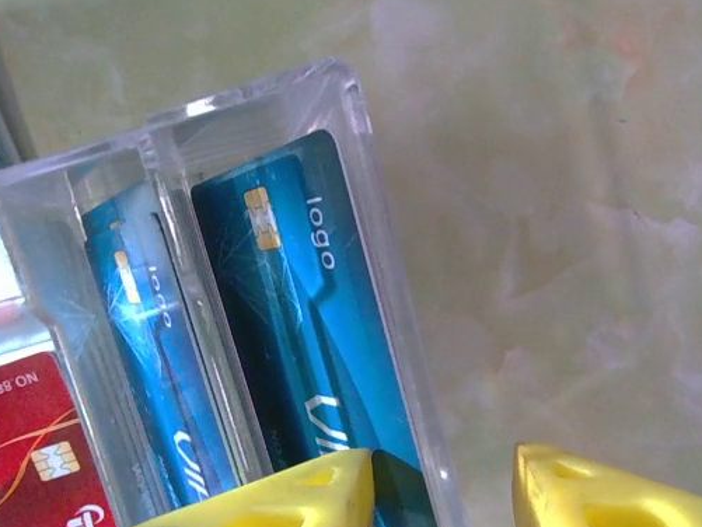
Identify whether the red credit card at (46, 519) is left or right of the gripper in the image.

left

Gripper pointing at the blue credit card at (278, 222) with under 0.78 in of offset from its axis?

no

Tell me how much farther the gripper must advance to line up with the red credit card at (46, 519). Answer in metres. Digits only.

0.029

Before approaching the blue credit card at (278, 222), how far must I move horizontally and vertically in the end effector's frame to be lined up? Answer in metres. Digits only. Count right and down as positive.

(-0.028, -0.039)

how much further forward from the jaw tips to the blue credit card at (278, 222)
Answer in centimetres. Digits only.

1.8

